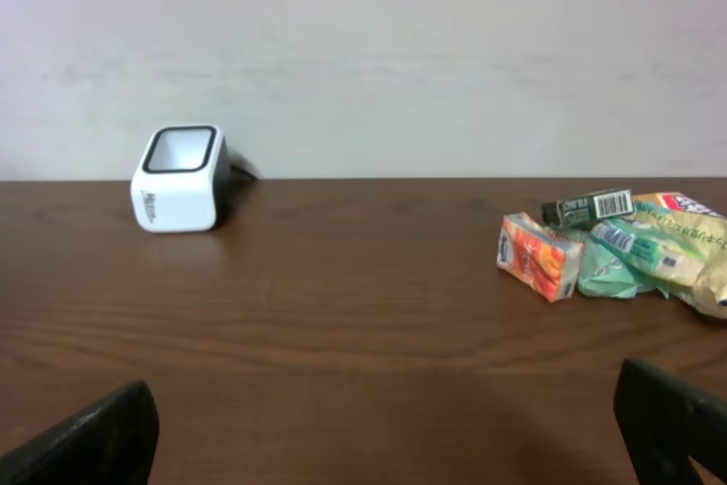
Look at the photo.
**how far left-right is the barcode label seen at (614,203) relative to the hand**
Right 205 mm.

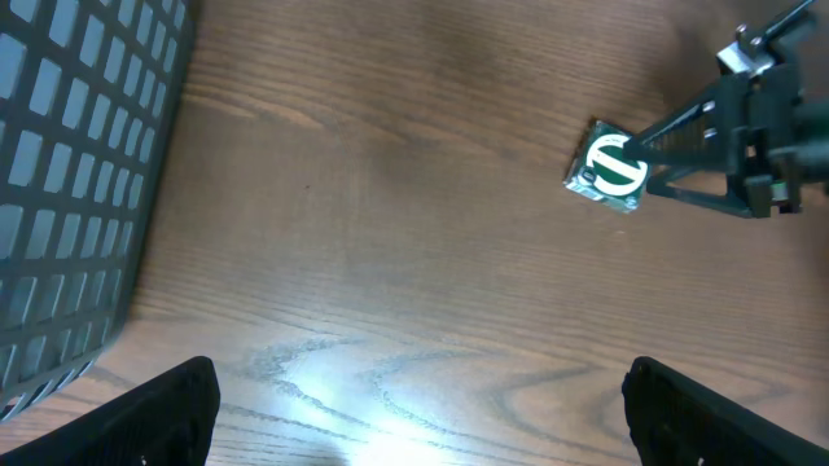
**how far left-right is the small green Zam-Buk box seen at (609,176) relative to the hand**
Right 171 mm.

